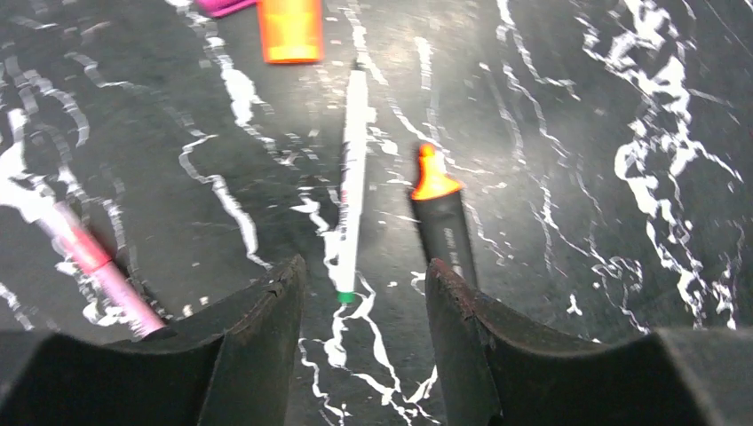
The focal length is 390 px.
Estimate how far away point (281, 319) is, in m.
0.11
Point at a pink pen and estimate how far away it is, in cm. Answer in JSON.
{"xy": [61, 225], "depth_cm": 19.7}
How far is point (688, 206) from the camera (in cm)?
24.7
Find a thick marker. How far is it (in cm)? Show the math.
Location: (435, 197)
Opposite edges: (418, 220), (463, 213)
Apparent span = sqrt((463 - 418)^2 + (220 - 213)^2) = 46 px
Physical span ≈ 2.6 cm
Distance = focal length * physical span / apparent span = 390 * 2.6 / 46 = 22.0 cm
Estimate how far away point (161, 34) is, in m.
0.19
